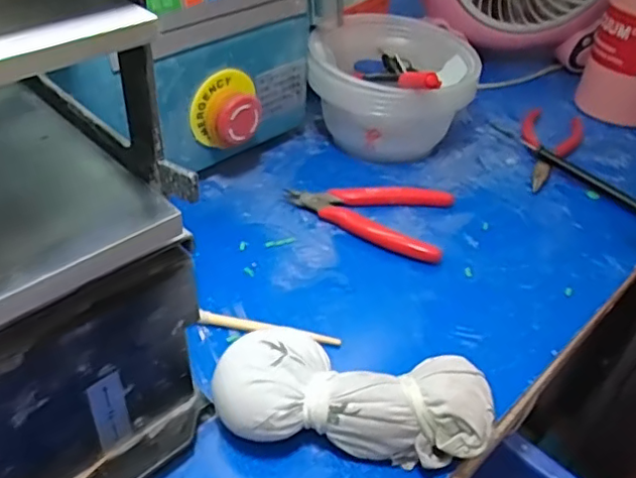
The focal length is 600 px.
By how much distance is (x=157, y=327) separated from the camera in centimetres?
24.9

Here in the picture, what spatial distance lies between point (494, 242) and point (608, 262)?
0.077m

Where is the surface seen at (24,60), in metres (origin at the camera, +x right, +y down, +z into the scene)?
(-0.076, -0.046, 0.152)

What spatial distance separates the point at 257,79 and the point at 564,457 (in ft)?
3.248

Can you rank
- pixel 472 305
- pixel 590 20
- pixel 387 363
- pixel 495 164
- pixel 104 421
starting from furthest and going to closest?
pixel 590 20, pixel 495 164, pixel 472 305, pixel 387 363, pixel 104 421

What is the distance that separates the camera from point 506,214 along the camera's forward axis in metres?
0.454

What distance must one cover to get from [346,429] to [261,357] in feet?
0.174

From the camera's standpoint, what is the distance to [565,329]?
1.219 ft

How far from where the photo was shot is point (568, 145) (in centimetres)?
53.6

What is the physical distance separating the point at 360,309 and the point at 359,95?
174 mm

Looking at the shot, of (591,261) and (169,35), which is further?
(591,261)

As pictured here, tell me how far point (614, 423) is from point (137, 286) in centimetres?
102.9

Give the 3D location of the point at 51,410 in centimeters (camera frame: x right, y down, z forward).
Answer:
(-10.4, 6.7, 23.1)

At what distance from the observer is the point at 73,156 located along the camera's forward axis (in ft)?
0.755

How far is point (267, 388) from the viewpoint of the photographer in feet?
0.928

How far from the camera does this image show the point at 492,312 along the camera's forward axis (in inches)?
14.88

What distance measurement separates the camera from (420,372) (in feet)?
0.964

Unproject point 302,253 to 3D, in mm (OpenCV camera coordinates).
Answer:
(-10, 10, 412)

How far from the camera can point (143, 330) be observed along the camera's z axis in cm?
24.4

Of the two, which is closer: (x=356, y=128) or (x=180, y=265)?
(x=180, y=265)

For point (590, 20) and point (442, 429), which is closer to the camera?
point (442, 429)

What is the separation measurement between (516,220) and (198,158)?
0.241 metres

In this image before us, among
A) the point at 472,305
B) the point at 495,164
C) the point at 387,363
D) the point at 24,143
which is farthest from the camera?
the point at 495,164
